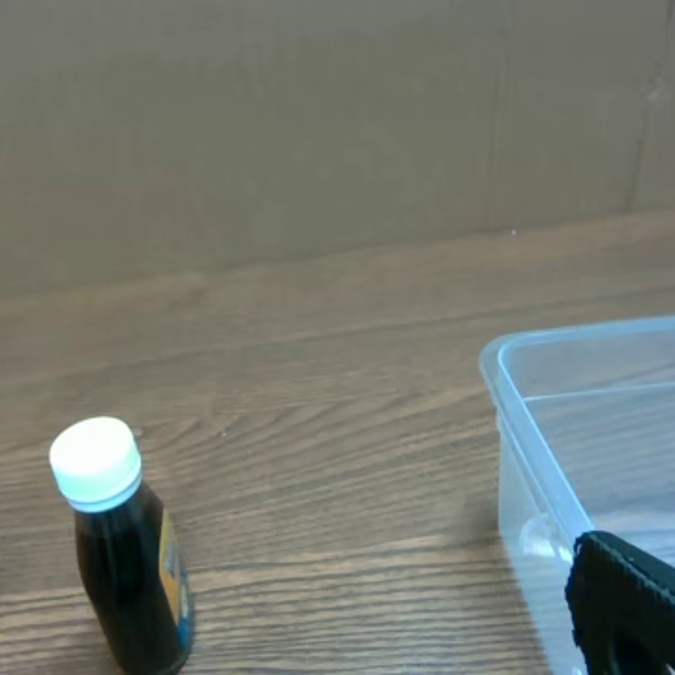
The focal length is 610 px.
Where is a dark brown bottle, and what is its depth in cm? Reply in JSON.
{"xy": [128, 550], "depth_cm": 22.0}
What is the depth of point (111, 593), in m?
0.224
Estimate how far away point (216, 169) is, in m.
0.566
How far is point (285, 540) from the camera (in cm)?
30.9
